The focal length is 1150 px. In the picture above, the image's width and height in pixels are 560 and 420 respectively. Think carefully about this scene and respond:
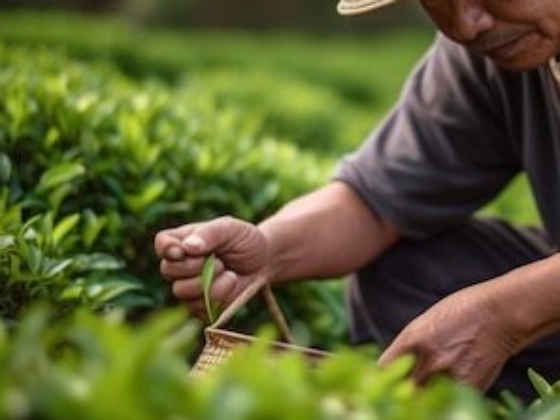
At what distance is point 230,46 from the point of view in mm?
13458

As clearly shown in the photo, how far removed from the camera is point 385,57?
15.8 meters

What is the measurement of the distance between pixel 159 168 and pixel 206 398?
189 centimetres

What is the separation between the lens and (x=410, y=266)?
3.09m

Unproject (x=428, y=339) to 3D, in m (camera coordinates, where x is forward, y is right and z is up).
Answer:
(2.07, 0.27, -0.23)

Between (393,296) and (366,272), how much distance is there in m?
0.10

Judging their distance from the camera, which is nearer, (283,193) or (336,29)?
(283,193)

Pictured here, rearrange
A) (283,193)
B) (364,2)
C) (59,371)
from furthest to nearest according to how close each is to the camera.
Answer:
(283,193) → (364,2) → (59,371)

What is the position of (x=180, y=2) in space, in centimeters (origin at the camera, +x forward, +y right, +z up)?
(2302, -198, 413)

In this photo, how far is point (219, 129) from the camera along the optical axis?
363cm

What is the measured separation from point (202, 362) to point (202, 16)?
2205cm

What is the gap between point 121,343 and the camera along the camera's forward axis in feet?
4.20

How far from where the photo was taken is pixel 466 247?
10.3 ft

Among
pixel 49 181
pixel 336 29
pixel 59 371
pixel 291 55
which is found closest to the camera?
pixel 59 371

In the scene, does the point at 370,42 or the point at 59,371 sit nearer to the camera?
the point at 59,371

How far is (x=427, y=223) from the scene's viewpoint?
9.98ft

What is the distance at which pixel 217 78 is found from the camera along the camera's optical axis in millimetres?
7909

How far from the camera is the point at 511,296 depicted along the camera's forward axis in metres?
2.07

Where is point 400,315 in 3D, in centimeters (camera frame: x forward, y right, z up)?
(304, 32, -28)

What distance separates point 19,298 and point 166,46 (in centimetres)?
820

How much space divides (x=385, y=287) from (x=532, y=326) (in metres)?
1.02

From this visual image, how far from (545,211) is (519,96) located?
1.05ft

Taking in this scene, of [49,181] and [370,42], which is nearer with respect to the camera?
[49,181]
